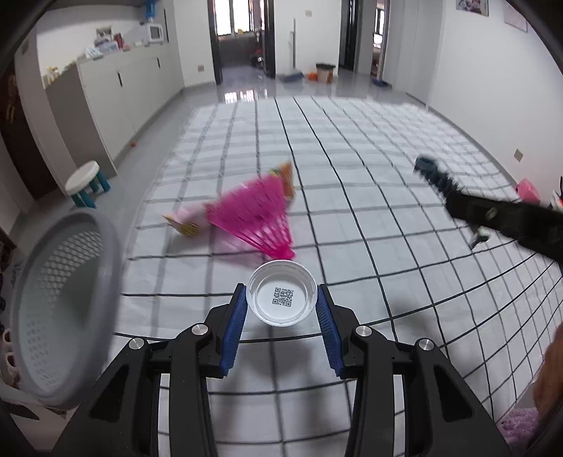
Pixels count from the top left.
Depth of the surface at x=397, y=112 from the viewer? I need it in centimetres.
roughly 44.4 centimetres
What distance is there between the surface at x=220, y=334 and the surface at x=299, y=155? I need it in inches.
roughly 10.1 inches
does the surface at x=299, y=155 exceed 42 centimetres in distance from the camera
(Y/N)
N
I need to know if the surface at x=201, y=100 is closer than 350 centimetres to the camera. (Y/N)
Y
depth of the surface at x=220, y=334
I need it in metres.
roughly 0.076 metres
